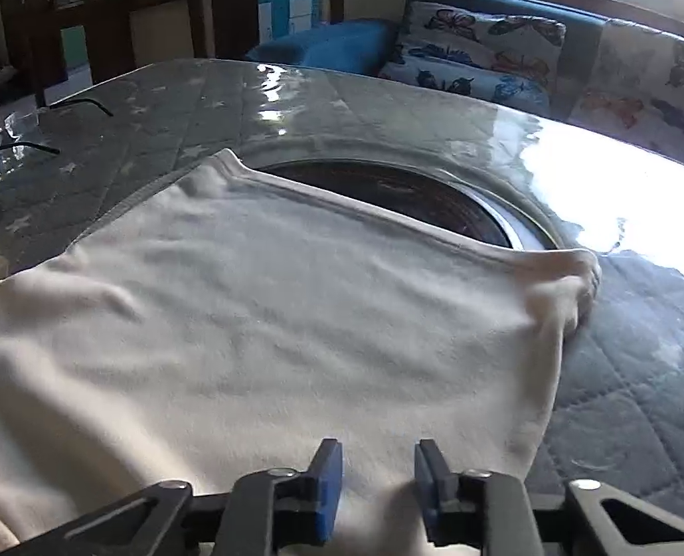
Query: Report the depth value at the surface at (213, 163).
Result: Roughly 14.1 inches from the viewpoint.
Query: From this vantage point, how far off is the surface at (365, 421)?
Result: I'd estimate 7.3 inches.
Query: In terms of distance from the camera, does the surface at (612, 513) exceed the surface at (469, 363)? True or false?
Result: false
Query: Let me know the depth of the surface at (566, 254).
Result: Depth: 9.9 inches.
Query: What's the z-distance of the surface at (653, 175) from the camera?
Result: 15.4 inches.
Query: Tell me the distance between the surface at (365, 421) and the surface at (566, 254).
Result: ~5.9 inches
